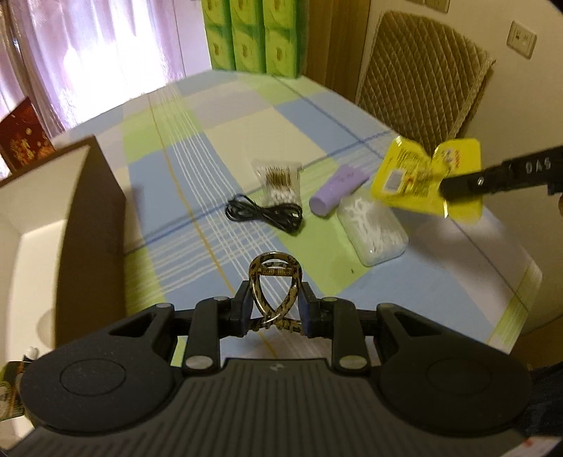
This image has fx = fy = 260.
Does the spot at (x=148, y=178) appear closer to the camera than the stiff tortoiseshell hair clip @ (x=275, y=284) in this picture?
Nope
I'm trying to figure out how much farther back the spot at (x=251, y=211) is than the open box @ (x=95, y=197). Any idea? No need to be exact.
About 0.08 meters
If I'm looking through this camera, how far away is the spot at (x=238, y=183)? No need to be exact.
About 0.36 meters
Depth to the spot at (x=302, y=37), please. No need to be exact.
About 0.49 meters
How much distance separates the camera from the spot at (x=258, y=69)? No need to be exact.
About 0.58 meters
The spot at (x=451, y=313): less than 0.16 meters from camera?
Nope
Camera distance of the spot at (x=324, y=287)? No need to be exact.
About 0.27 meters
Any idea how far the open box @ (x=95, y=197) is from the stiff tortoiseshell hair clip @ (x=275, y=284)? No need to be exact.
About 0.22 meters
